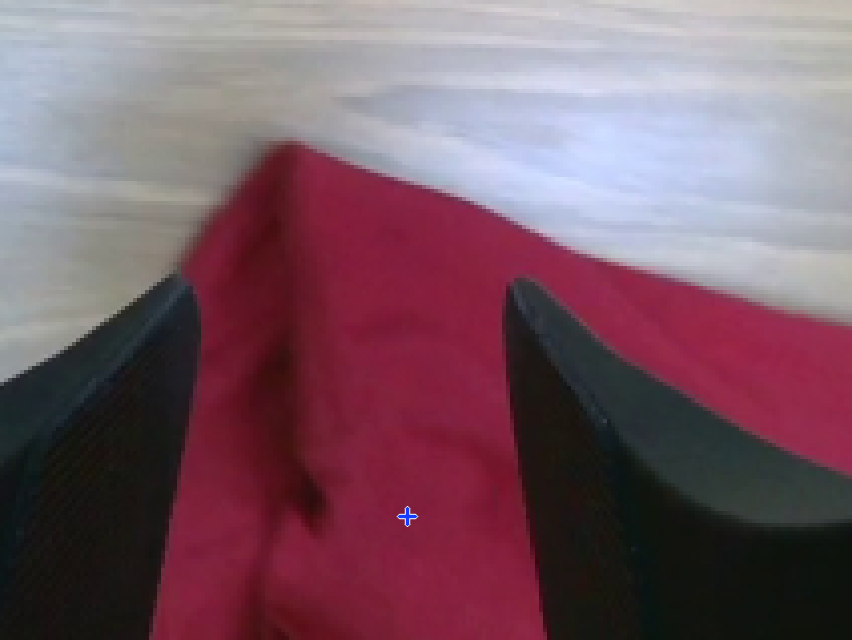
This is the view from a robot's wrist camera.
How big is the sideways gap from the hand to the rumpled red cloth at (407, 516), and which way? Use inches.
right by 0.5 inches
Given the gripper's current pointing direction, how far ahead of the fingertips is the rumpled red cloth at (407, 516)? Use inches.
0.6 inches
